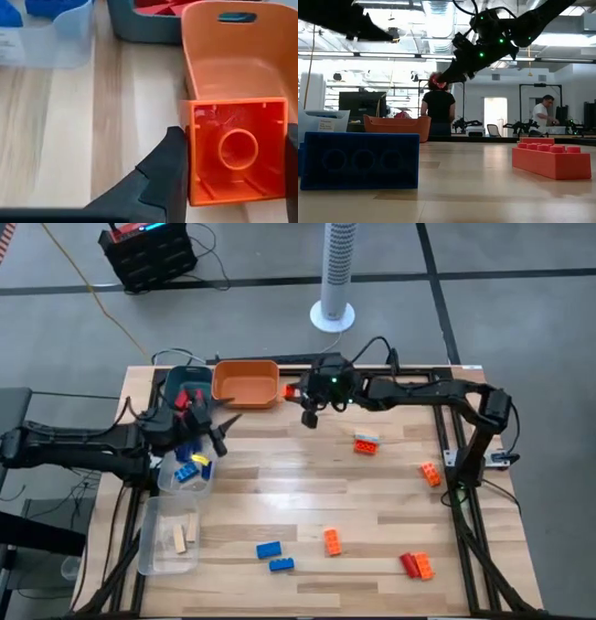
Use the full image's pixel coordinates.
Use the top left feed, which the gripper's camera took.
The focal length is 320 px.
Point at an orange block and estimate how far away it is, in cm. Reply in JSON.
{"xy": [237, 150], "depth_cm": 9.7}
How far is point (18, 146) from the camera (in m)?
0.286
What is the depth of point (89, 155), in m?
0.291
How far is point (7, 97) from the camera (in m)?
0.319
